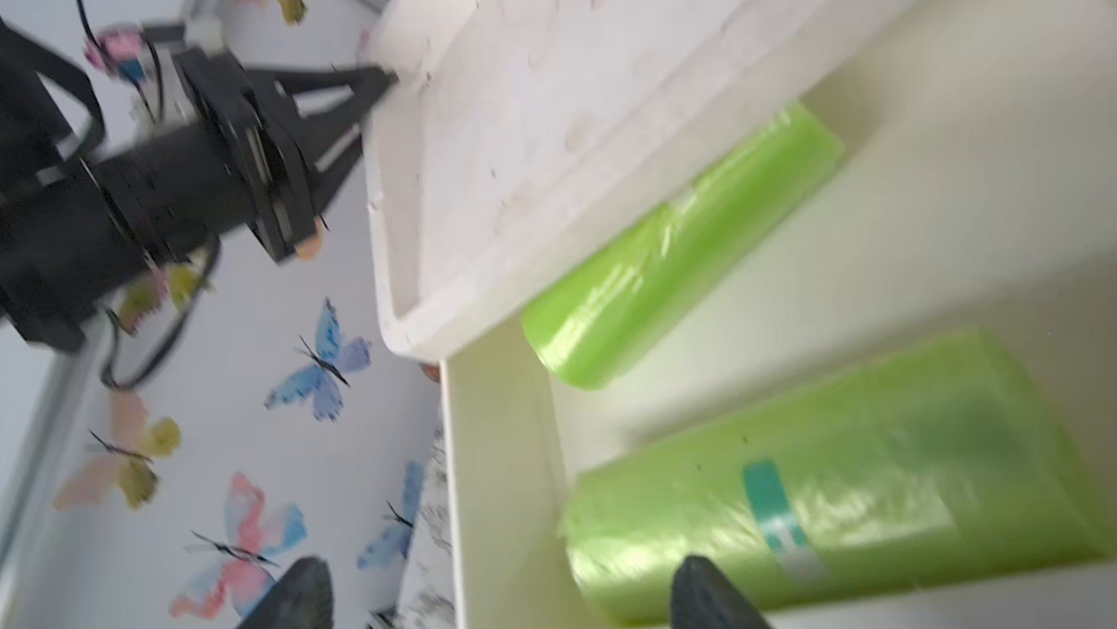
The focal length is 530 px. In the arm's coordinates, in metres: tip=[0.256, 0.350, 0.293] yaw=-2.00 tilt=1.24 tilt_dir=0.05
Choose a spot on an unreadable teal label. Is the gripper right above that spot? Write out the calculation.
Unreadable teal label: at (777, 507)
Spot straight below the gripper: (818, 607)
Offset right in the image ≈ 0.016 m (measured in the arm's xy plane; from this camera angle, the point appears left of the landing spot)
Offset up in the image ≈ 0.020 m
Image right, in the arm's axes = (cos(yaw), sin(yaw)) = (cos(-2.00), sin(-2.00)) = (-0.416, -0.909)
Image up, in the arm's axes = (-sin(yaw), cos(yaw)) = (0.909, -0.416)
Move = offset right × image right + offset up × image up = 0.016 × (-0.416, -0.909) + 0.020 × (0.909, -0.416) = (0.012, -0.023) m
Goal = tip + move = (0.256, 0.350) + (0.012, -0.023) = (0.268, 0.327) m
Distance to move = √(0.012² + (-0.023)²) = 0.026 m
Lined up (within 0.02 m)? 0.026 ≥ 0.02, so no
